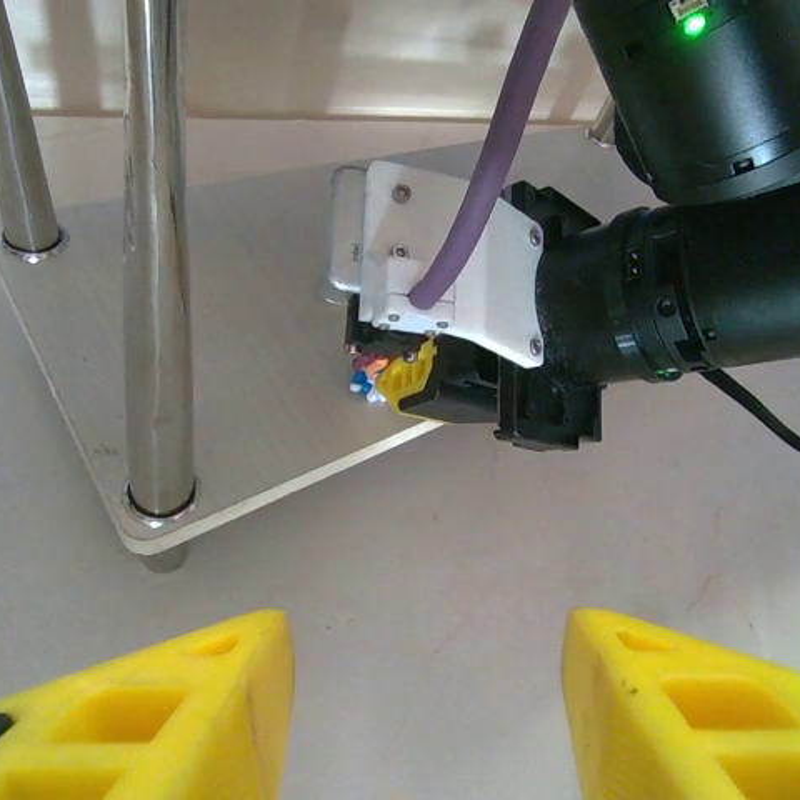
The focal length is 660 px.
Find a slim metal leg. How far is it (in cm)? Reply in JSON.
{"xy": [159, 379], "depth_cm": 19.9}
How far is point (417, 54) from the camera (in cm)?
57.6
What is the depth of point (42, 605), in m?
0.296
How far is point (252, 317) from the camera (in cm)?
34.5
